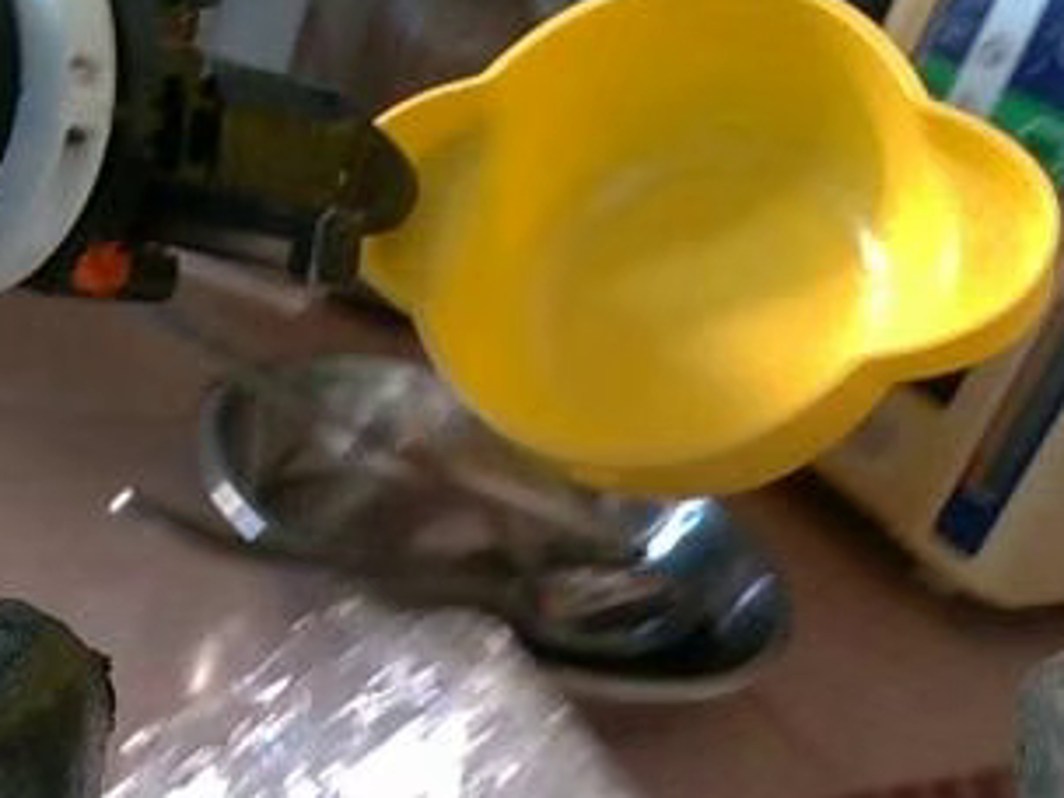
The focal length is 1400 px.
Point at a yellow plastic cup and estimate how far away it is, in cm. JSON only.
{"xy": [701, 222], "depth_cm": 31.0}
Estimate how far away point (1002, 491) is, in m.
0.438
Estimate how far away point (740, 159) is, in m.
0.302
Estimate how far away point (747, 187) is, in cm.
30.3
